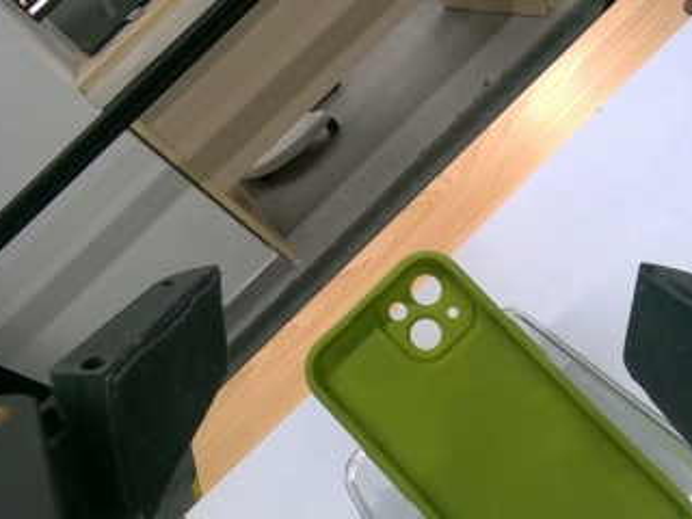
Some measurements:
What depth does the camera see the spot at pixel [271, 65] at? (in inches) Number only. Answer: 48.6
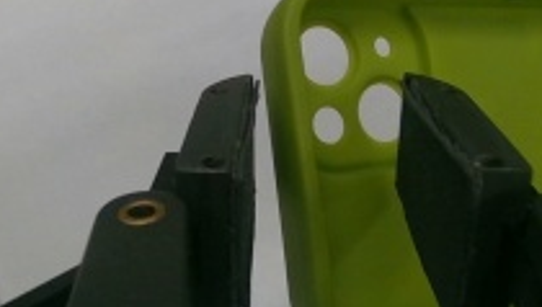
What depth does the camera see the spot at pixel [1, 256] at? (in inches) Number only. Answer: 9.3
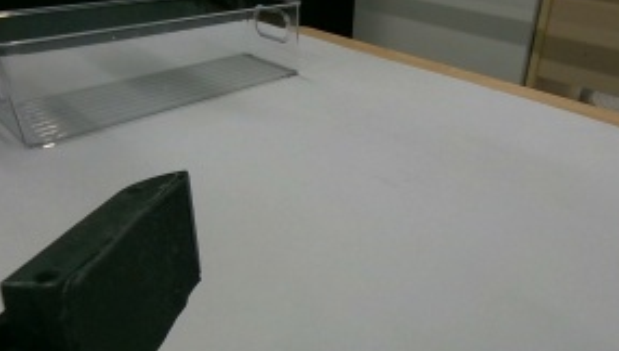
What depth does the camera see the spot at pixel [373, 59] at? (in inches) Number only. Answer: 21.1
